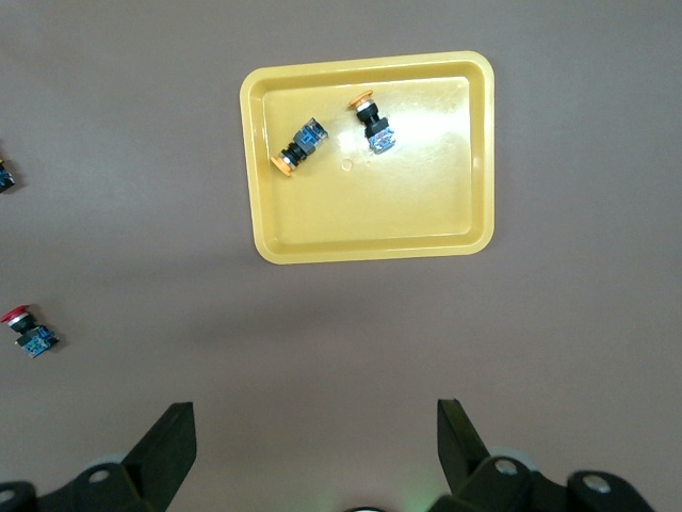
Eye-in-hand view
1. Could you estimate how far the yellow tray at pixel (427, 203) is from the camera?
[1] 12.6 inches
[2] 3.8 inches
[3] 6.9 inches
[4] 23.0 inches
4
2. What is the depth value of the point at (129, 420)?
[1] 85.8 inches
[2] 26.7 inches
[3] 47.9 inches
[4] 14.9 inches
2
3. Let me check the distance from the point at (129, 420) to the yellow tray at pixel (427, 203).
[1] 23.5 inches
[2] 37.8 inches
1
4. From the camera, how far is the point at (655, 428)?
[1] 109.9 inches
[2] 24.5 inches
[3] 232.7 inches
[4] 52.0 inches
2
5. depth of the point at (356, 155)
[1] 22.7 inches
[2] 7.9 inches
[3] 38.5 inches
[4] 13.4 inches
1
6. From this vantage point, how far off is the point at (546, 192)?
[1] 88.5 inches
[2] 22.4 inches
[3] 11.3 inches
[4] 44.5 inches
2
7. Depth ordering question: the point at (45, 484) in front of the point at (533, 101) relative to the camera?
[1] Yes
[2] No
2
